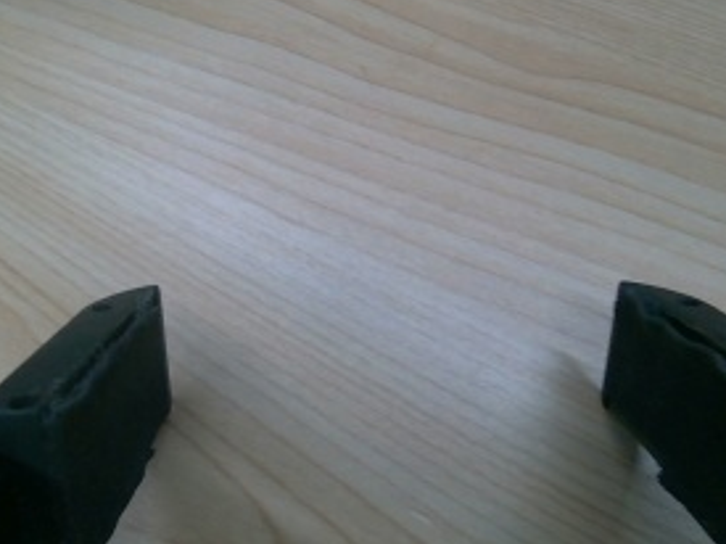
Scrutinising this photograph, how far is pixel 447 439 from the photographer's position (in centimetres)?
10.0

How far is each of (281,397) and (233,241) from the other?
0.115ft

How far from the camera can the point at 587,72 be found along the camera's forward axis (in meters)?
0.146

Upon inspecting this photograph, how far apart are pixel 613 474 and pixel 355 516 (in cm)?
4.4

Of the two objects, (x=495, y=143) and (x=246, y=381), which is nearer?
(x=246, y=381)

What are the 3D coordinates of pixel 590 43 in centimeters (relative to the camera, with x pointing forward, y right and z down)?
(15.2, 5.9, -6.0)

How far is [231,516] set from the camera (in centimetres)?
9.3

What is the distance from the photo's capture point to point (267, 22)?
0.152 meters

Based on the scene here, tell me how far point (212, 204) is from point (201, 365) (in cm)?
3.6

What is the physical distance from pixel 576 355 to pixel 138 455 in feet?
0.257

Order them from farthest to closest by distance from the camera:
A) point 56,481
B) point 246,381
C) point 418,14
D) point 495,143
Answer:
point 418,14 > point 495,143 > point 246,381 > point 56,481

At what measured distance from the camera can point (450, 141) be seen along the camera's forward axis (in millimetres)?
134

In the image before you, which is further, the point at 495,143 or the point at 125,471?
the point at 495,143

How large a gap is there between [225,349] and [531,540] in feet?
0.202

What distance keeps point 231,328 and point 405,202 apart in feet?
0.150

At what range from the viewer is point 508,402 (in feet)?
0.342

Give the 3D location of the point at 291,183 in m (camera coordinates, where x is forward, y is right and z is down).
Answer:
(0.126, -0.016, -0.019)

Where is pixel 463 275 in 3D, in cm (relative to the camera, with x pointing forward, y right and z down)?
(11.6, 2.0, 0.1)

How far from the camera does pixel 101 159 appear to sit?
128 mm

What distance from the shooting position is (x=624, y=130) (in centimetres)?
13.7

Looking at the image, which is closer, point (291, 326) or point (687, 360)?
point (687, 360)

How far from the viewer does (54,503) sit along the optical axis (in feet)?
0.188

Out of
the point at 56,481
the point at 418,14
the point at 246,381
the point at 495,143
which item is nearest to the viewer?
the point at 56,481
